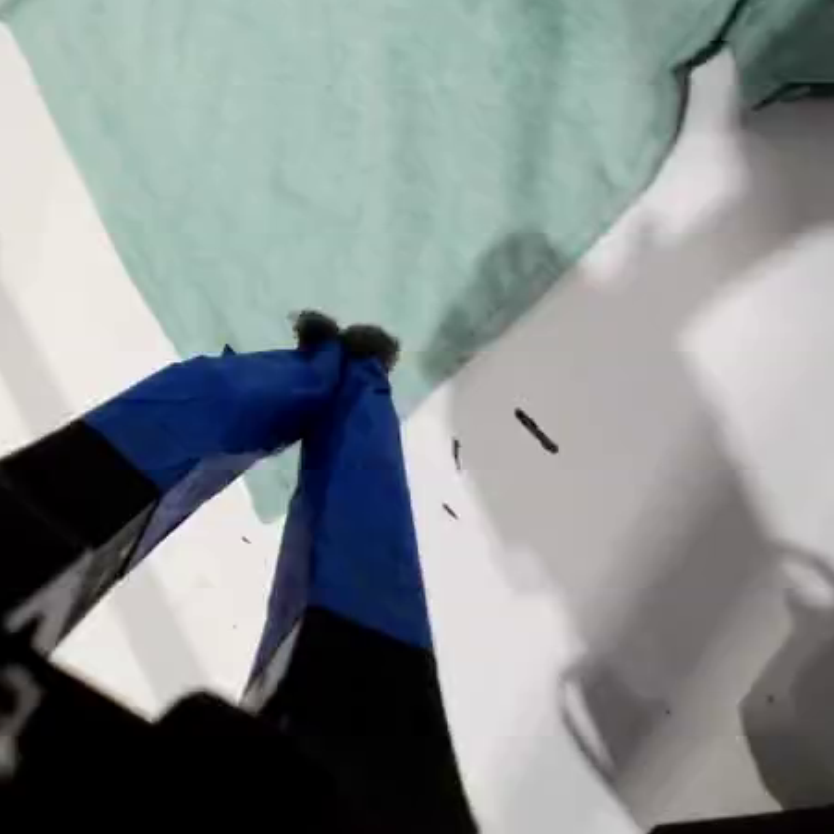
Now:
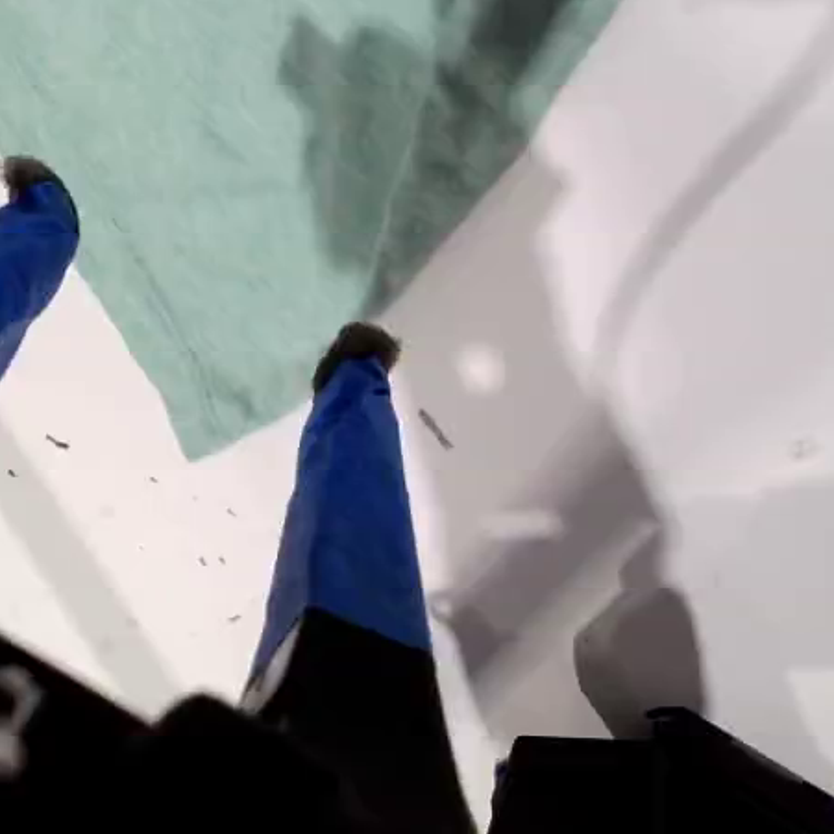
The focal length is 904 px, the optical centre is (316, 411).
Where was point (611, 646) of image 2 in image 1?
[794, 712]
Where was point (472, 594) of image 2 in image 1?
[606, 653]
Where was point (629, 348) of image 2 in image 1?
[746, 307]
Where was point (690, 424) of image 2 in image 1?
out of view
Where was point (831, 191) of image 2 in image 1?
out of view
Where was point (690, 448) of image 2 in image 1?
out of view
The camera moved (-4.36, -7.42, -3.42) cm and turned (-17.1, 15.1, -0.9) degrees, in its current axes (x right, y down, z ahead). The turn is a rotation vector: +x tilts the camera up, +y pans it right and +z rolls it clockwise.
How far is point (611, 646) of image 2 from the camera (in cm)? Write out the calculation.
In image 1: (794, 712)
Lens distortion: small
Without the rotation = (794, 712) rotated by (17.1, -15.1, 0.9) degrees = (503, 421)
Disparity in y = 421 − 646 = -225 px
Pixels from centre = 421 − 411 = 10 px
Depth = (focal length × move down − pixels from centre × move ahead) / disparity = (904 × (-7.42) − 10 × (-3.42)) / (-225) = (-6707.68 − (-34.2)) / (-225) = -6673.48 / (-225) = 29.7 cm
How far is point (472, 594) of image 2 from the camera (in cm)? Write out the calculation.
In image 1: (606, 653)
Lens distortion: small
Without the rotation = (606, 653) rotated by (17.1, -15.1, 0.9) degrees = (350, 374)
Disparity in y = 374 − 594 = -220 px
Pixels from centre = 374 − 411 = -37 px
Depth = (focal length × move down − pixels from centre × move ahead) / disparity = (904 × (-7.42) − (-37) × (-3.42)) / (-220) = (-6707.68 − 126.54) / (-220) = -6834.22 / (-220) = 31.1 cm
